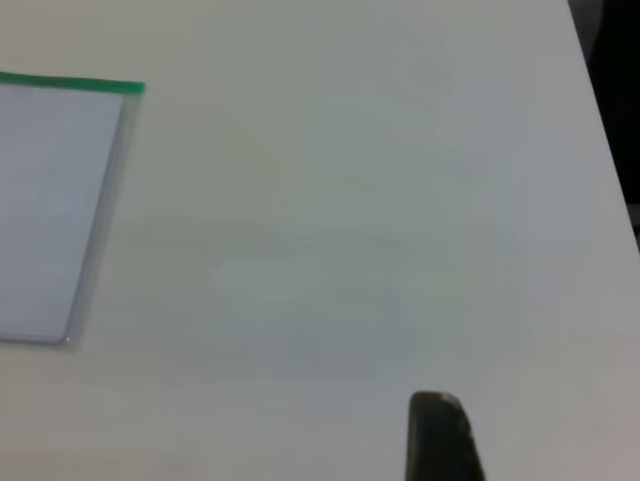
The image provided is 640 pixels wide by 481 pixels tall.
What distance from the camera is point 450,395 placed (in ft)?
1.597

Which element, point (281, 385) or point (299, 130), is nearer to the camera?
point (281, 385)

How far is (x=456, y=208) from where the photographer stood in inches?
22.29

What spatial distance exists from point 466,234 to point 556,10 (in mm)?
271

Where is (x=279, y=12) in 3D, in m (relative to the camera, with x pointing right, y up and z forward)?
(-0.035, 0.201, 0.663)

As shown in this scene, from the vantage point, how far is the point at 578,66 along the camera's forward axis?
660 mm

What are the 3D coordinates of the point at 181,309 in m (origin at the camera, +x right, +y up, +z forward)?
(-0.093, -0.046, 0.500)

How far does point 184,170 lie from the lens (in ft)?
1.844

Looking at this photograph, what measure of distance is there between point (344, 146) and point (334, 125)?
2.2 cm

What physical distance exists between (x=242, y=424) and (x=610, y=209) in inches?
12.65

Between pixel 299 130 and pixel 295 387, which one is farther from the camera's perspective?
pixel 299 130

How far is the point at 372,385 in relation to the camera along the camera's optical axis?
48.5 cm

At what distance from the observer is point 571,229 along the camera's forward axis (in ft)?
1.856

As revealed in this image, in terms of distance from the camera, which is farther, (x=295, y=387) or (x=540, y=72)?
(x=540, y=72)

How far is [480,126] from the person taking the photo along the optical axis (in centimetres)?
61.2

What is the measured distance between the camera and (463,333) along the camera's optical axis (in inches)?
20.13

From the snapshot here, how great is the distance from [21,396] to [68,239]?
0.114 metres

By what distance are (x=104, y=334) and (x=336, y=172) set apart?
21.0 centimetres

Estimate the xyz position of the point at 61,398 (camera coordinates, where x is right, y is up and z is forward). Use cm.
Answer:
(-15.9, -9.7, 46.0)

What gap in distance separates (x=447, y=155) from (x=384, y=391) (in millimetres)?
205

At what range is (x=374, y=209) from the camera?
558 millimetres
